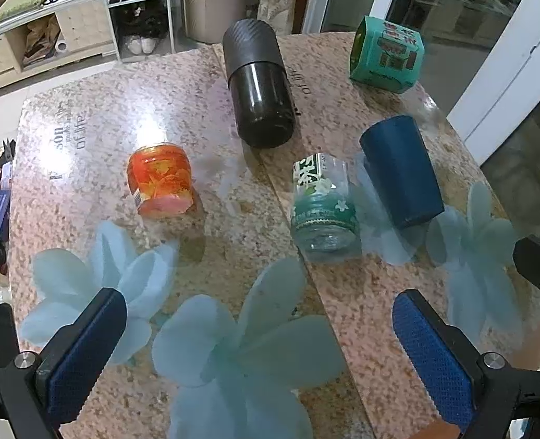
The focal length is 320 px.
| point (236, 78) distance to camera (millimetres) | 349 |
| line length point (473, 264) to the dark blue cup at (402, 171) (millimetres) | 162 |
| closest between point (100, 12) and the dark blue cup at (402, 171) | dark blue cup at (402, 171) |
| nearer the camera, point (87, 345) or point (212, 32) | point (87, 345) |
| point (87, 345) to point (100, 12) straight line (millimetres) | 1712 |
| point (212, 32) to point (309, 17) dist (millimetres) | 523 |
| nearer to lens (point (28, 86) / point (473, 264)) | point (473, 264) |
